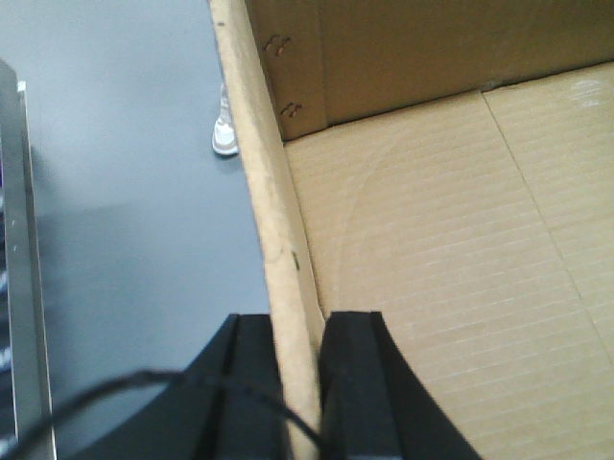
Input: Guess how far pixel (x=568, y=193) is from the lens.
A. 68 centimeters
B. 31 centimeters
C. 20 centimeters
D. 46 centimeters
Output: B.
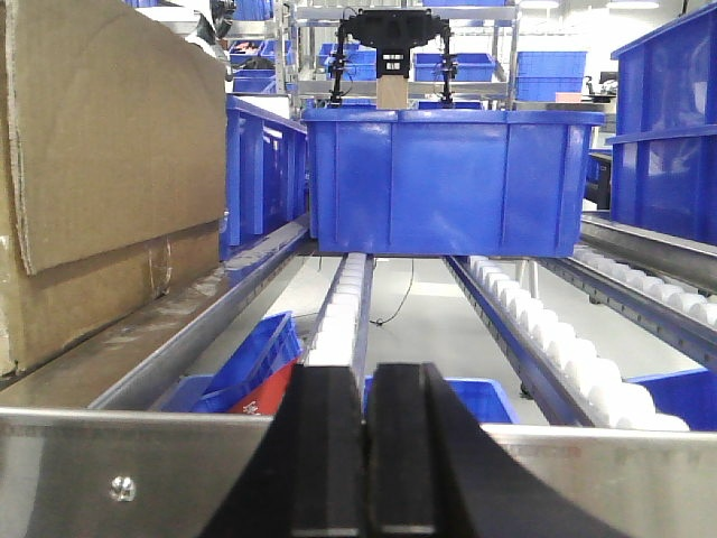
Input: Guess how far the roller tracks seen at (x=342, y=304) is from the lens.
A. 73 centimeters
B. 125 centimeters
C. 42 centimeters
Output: C.
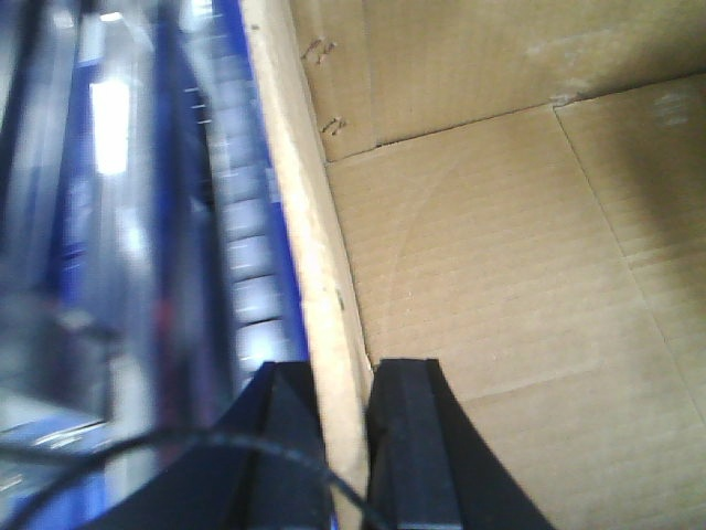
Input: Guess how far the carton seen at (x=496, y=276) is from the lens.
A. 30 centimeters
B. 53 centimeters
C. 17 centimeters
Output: A.
